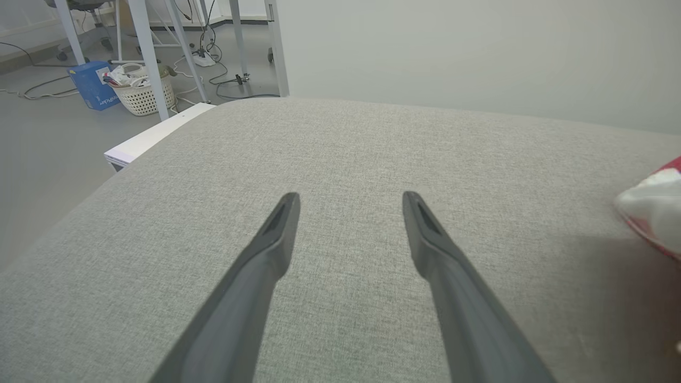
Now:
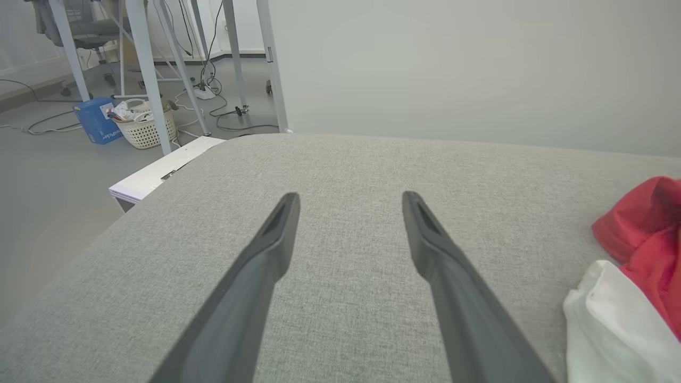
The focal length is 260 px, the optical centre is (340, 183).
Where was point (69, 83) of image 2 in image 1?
[65, 47]
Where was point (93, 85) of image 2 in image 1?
[89, 50]
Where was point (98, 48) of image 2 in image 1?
[93, 10]
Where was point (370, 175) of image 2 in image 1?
[376, 141]
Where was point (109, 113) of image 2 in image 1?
[105, 77]
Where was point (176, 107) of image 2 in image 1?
[175, 73]
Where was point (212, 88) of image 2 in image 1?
[212, 55]
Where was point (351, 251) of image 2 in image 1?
[353, 219]
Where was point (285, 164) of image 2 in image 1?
[284, 127]
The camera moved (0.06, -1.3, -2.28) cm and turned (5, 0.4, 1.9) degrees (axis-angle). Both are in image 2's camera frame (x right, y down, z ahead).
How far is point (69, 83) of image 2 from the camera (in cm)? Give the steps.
In image 1: (65, 47)
Lens distortion: too large to triangulate
Depth ≈ 201.5 cm
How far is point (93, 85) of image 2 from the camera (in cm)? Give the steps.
In image 1: (89, 50)
Lens distortion: too large to triangulate
Depth ≈ 198.3 cm
